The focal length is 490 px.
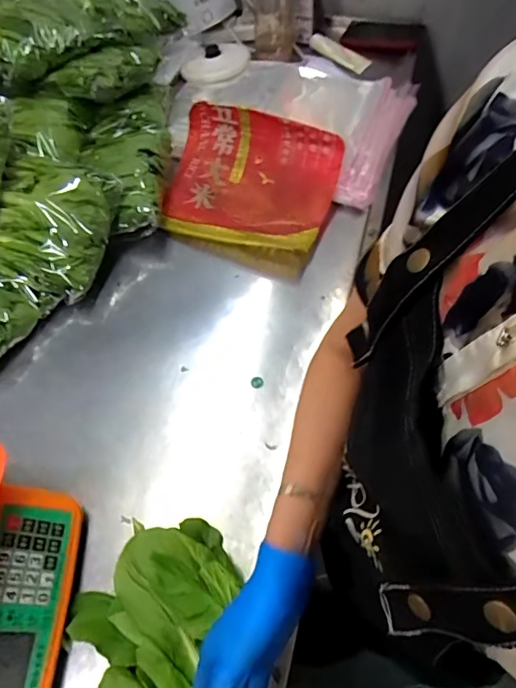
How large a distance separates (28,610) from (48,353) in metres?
0.357

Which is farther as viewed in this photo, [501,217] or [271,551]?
[271,551]

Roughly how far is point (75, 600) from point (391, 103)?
2.955 ft

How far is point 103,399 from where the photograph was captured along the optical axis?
66.9 cm

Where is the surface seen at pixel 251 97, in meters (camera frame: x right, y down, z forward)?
(-0.015, -0.550, 1.091)

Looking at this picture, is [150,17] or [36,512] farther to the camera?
[150,17]

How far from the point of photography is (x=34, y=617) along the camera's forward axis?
0.493 meters

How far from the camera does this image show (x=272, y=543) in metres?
0.410

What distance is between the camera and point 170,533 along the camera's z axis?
0.542m

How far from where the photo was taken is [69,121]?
2.881ft

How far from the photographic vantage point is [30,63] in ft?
2.763

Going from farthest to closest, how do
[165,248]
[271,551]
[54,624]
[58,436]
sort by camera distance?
1. [165,248]
2. [58,436]
3. [54,624]
4. [271,551]

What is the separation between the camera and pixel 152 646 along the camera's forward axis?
47.2 cm

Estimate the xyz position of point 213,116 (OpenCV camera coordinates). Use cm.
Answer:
(-7.7, -38.8, 83.7)

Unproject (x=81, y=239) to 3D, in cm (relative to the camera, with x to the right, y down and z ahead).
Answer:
(-26.0, -15.4, 72.0)

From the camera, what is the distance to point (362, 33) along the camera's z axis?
1.021 meters

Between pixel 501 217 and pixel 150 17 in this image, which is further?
pixel 150 17

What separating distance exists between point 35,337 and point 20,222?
0.172 m

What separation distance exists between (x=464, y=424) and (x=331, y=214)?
0.587 meters

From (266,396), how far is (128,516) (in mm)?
224

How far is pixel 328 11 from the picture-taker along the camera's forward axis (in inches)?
40.36

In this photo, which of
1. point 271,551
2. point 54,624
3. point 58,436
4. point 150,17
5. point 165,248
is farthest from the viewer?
point 150,17

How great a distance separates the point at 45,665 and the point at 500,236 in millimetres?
552
